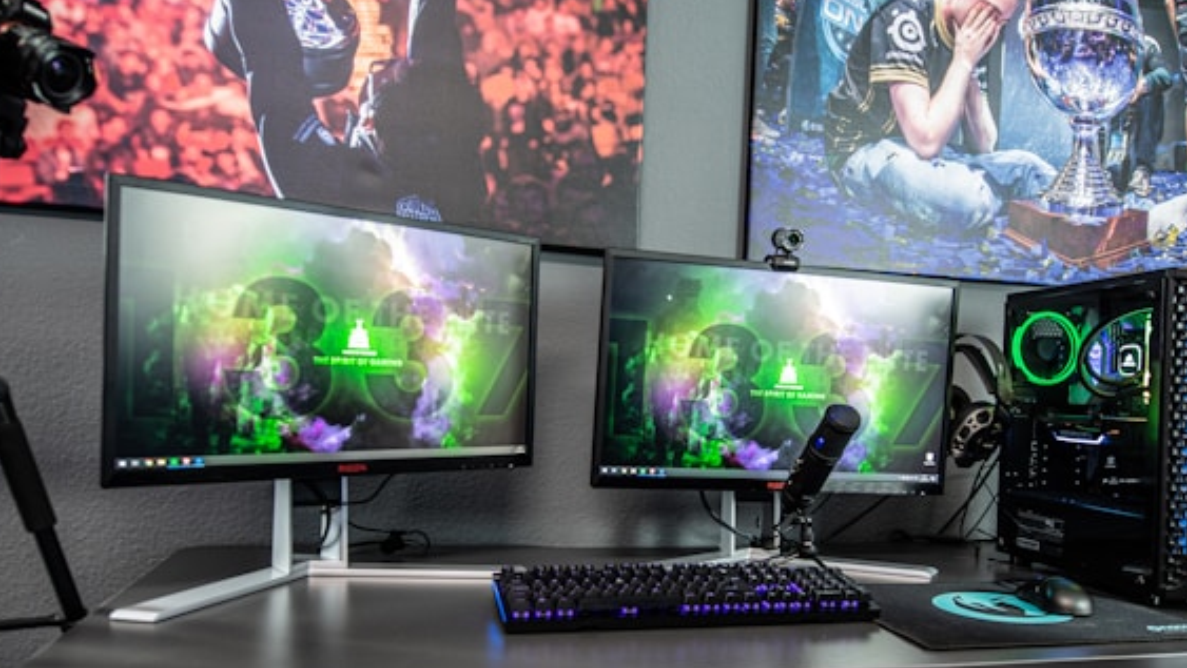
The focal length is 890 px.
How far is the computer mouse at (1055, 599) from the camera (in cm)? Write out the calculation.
Opposite edges: (1014, 589), (1095, 607)
Physical size across the line of sight ≈ 10.6 cm
Size in the image = √((1095 − 1014)² + (607 − 589)²) = 83 px
Depth = focal length × physical size / size in the image = 890 × 10.6 / 83 = 113.7 cm
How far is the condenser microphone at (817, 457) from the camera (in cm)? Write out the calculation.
Opposite edges: (850, 405), (786, 510)
Physical size across the line of sight ≈ 17.1 cm
Size in the image = √((850 − 786)² + (510 − 405)²) = 123 px
Depth = focal length × physical size / size in the image = 890 × 17.1 / 123 = 123.7 cm
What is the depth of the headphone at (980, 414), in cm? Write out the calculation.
Opposite edges: (975, 333), (969, 468)
Physical size across the line of sight ≈ 24.1 cm
Size in the image = √((975 − 969)² + (468 − 333)²) = 135 px
Depth = focal length × physical size / size in the image = 890 × 24.1 / 135 = 158.9 cm
